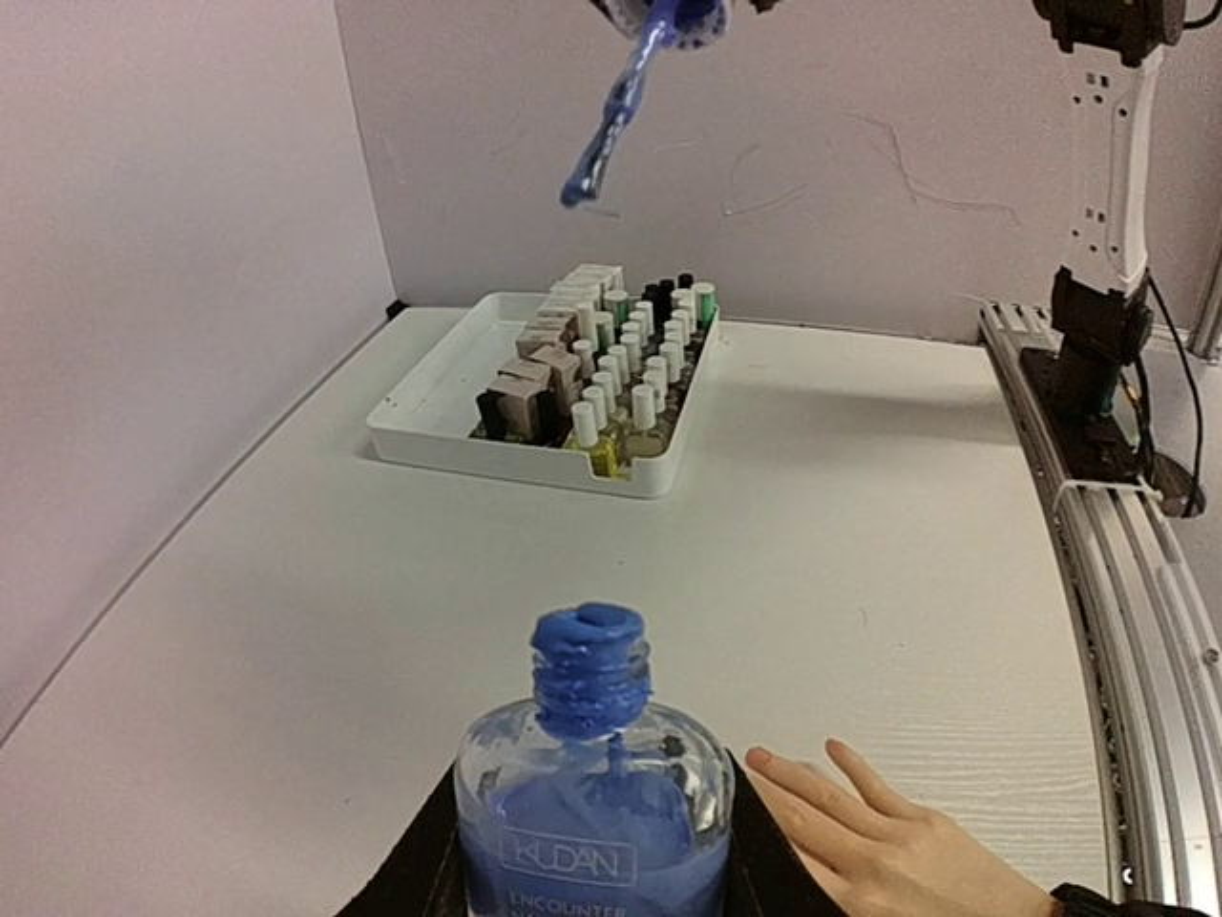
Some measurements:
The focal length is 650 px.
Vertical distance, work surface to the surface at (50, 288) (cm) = 23.8
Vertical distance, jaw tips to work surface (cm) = 22.5
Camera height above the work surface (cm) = 32.3
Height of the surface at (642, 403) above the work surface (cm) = 6.0
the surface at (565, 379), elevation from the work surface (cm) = 5.9
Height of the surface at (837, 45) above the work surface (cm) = 29.7
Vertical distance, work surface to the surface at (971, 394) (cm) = 0.0
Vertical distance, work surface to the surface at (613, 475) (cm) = 1.5
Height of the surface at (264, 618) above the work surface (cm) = 0.0
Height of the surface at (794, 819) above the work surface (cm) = 4.0
